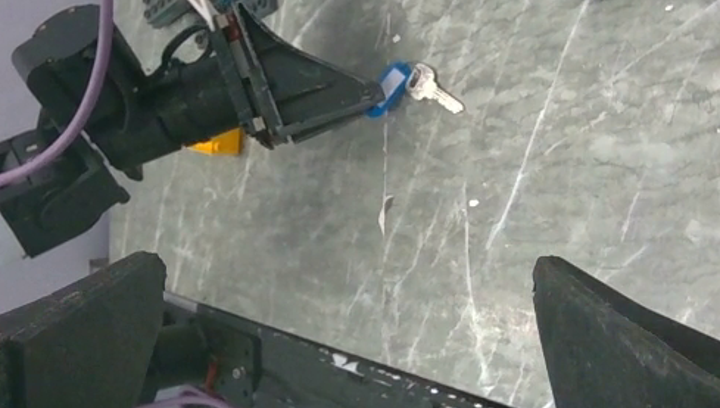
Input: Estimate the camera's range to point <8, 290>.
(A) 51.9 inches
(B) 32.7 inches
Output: (B)
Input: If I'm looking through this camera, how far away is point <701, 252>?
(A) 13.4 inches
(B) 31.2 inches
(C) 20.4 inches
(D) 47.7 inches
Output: (A)
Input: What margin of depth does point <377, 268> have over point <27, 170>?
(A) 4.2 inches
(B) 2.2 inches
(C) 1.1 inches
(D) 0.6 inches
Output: (A)
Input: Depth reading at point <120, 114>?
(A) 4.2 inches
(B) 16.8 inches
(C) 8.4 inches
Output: (B)
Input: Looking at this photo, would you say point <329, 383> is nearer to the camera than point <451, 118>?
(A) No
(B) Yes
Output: (A)
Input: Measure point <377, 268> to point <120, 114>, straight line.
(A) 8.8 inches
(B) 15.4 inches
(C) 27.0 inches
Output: (A)
